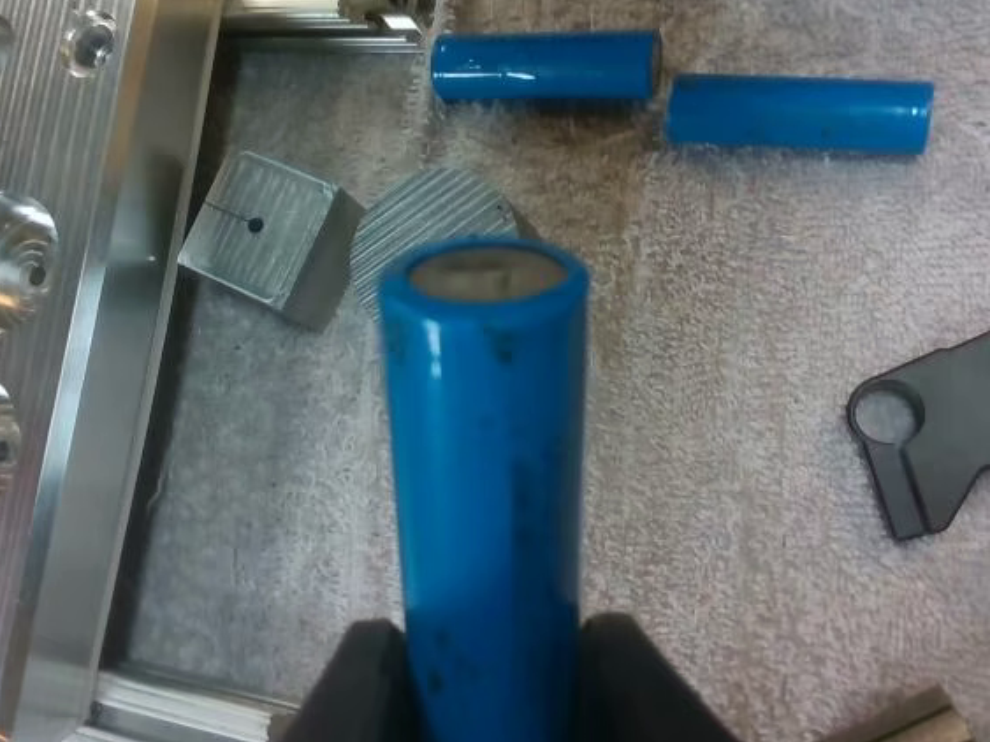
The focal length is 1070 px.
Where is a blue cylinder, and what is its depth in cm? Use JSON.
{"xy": [846, 115], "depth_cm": 27.2}
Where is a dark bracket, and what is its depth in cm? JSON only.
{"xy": [925, 473], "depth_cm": 25.3}
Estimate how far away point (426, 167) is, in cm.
32.5
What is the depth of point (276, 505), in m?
0.324
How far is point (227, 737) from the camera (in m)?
0.292
